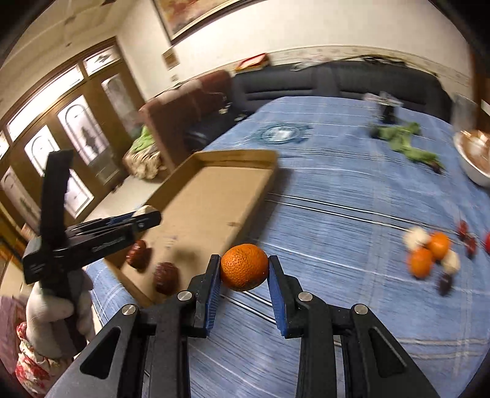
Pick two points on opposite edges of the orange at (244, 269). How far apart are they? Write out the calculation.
Actual size ≈ 3.0 cm
Endpoints: (244, 243), (244, 291)
Apparent size = 291 - 243 = 48 px
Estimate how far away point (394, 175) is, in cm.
23.4
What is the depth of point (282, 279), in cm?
9.0
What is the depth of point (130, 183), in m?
2.620
